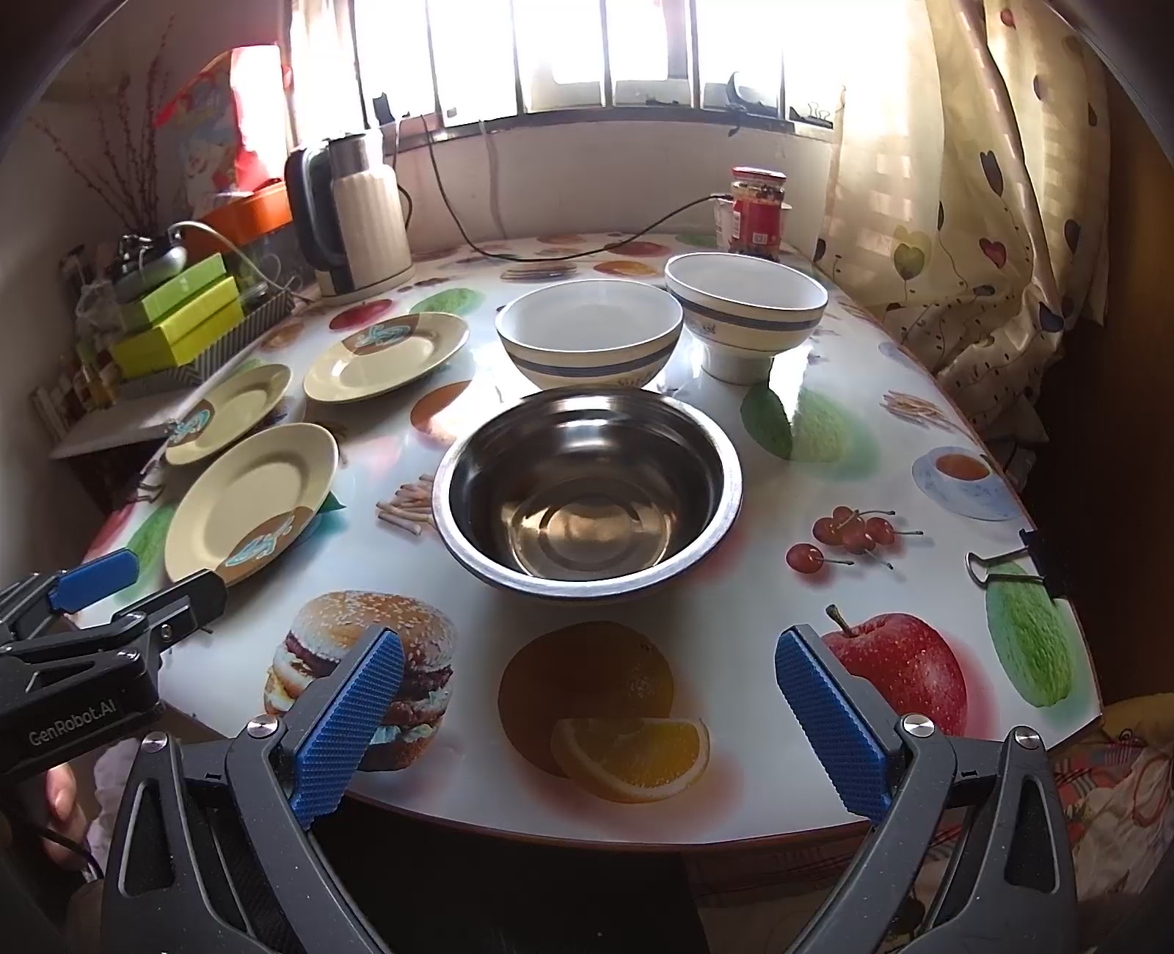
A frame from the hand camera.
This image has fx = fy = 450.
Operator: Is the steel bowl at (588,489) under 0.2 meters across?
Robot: yes
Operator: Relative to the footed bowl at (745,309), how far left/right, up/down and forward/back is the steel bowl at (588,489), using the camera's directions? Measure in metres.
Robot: left 0.089, down 0.102, back 0.003
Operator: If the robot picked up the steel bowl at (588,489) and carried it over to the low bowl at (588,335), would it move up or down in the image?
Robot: up
